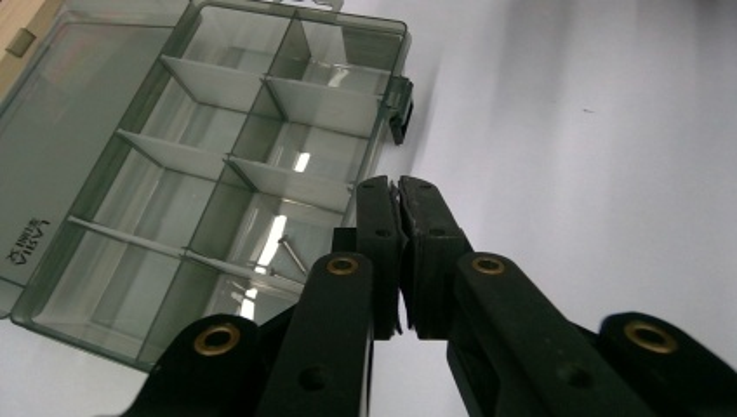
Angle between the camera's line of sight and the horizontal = 69 degrees
